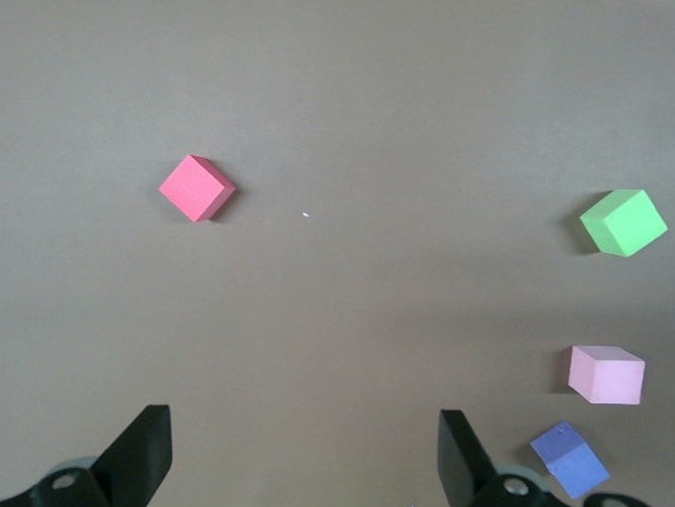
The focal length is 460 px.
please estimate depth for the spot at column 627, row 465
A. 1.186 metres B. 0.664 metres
B. 0.664 metres
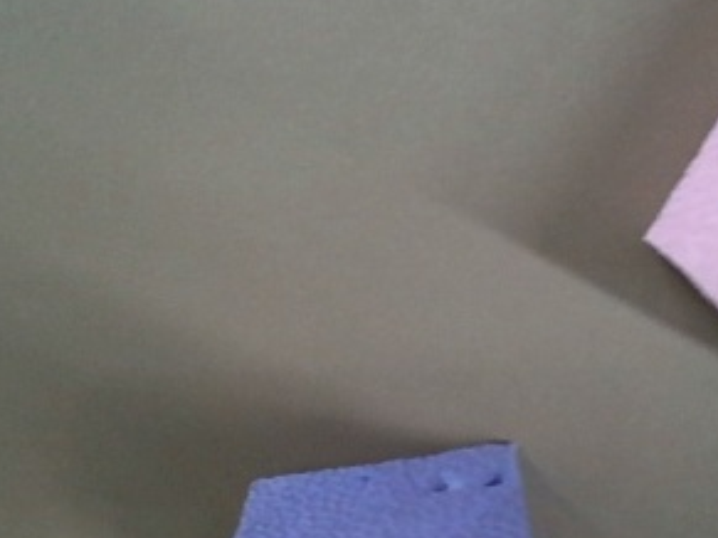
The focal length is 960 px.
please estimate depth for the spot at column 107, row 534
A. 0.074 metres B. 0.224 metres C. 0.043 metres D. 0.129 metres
B. 0.224 metres
